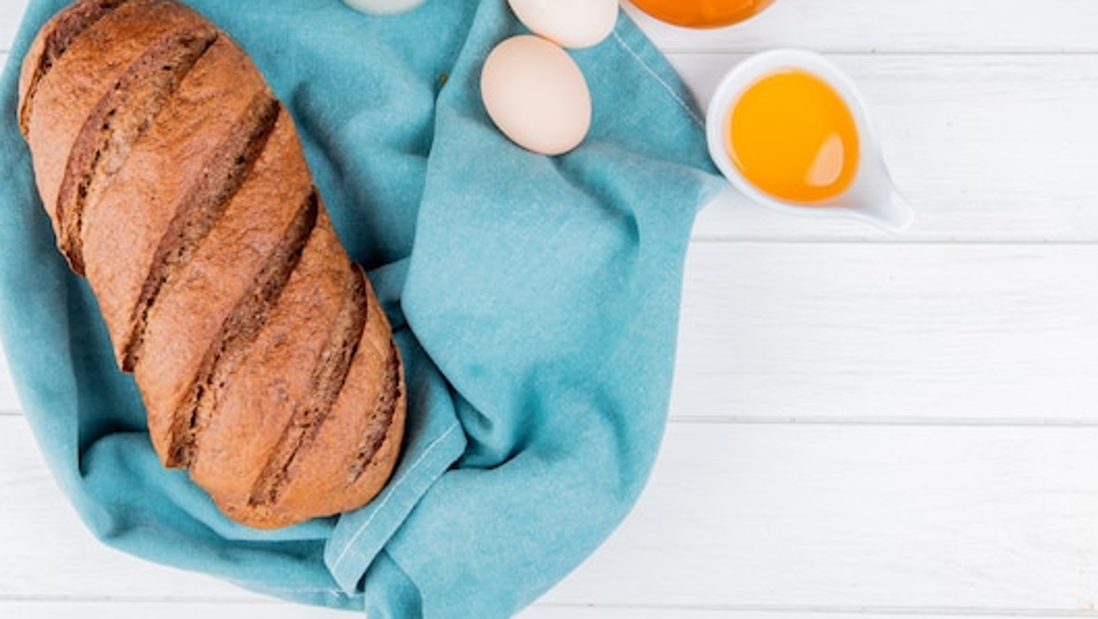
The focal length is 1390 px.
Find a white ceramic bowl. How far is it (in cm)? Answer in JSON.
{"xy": [872, 163], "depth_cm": 63.3}
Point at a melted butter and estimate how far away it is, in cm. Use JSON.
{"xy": [793, 138], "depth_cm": 65.1}
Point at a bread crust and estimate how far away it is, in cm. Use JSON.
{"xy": [210, 260], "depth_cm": 58.6}
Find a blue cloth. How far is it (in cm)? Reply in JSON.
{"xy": [434, 254], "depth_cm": 62.7}
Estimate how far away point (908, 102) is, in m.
0.681
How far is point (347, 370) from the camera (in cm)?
59.8
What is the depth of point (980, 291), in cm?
68.3
